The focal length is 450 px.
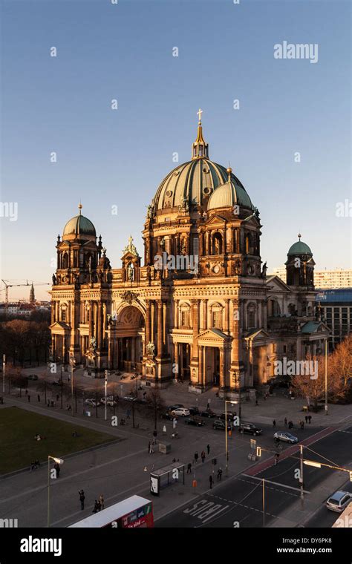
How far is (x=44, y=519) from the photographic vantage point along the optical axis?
34781 millimetres

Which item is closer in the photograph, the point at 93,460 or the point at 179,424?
the point at 93,460

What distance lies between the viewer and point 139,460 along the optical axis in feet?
157

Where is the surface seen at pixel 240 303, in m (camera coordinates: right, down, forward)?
(11.06, 3.60, 76.31)

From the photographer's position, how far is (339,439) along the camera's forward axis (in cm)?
5456

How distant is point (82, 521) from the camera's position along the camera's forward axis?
28031 millimetres

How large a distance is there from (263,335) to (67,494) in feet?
152

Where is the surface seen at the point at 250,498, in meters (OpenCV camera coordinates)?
(6.34, 18.40, 38.09)

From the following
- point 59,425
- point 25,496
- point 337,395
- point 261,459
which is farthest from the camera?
point 337,395

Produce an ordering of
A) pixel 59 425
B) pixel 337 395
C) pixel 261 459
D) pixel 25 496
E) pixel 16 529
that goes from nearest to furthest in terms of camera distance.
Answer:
pixel 16 529
pixel 25 496
pixel 261 459
pixel 59 425
pixel 337 395

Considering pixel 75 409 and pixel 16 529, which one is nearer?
pixel 16 529

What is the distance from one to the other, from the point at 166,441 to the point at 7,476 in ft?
61.4

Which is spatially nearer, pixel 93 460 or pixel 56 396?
pixel 93 460

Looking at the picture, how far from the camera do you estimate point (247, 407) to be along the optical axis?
235 ft

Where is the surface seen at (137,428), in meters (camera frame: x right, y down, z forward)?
(-5.14, 19.71, 60.22)

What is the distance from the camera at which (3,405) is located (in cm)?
7288

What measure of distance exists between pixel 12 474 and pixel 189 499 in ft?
59.8

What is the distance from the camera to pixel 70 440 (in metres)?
54.6

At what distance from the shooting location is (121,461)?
156 ft

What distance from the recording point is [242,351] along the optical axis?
7638 cm

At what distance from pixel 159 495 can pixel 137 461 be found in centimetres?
920

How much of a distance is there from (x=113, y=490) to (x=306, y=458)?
815 inches

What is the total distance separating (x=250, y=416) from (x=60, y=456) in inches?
1144
